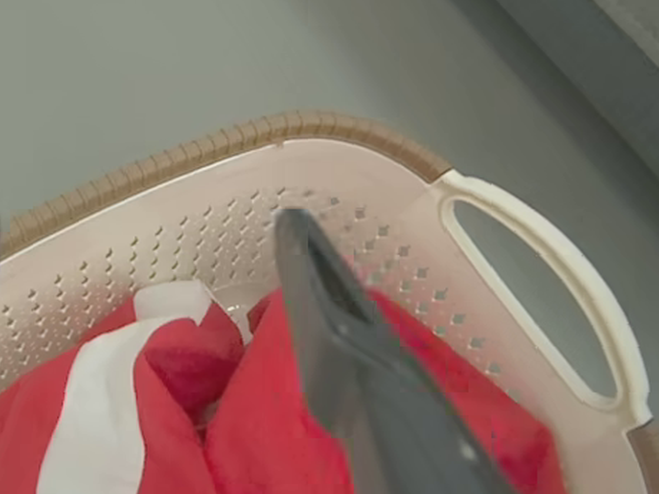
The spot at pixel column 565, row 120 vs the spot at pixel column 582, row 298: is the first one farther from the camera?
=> yes
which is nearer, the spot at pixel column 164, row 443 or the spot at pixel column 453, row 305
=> the spot at pixel column 164, row 443
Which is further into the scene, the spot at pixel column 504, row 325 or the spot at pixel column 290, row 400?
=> the spot at pixel column 504, row 325
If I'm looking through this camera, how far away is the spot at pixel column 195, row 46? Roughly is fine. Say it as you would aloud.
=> forty-seven centimetres
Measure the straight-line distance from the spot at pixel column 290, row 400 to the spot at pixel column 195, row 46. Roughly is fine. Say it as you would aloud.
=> thirty centimetres
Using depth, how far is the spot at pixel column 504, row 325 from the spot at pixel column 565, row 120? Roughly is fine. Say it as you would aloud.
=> twenty-seven centimetres
